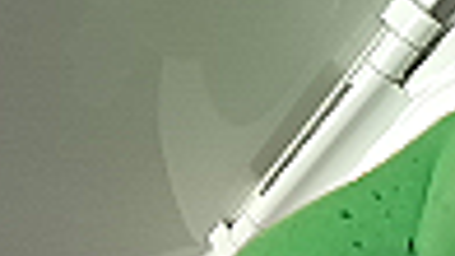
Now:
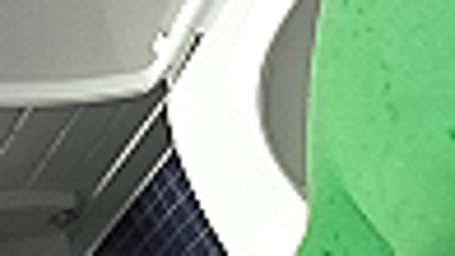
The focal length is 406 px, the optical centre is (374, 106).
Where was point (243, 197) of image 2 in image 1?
out of view
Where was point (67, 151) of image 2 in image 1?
hidden
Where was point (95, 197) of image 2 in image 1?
out of view
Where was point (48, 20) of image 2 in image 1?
[76, 228]
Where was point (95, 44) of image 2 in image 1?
[136, 244]
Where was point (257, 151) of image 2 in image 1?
out of view
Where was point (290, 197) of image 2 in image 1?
out of view
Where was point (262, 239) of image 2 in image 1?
out of view
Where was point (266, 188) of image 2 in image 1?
out of view
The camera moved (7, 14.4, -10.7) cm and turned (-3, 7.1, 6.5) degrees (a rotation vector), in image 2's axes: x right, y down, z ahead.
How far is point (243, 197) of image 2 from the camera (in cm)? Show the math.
Match in image 1: out of view, so can't triangulate
Depth by eye ≈ 35.0 cm
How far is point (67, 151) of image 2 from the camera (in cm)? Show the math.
Match in image 1: hidden, so can't triangulate
Depth by eye ≈ 81.3 cm
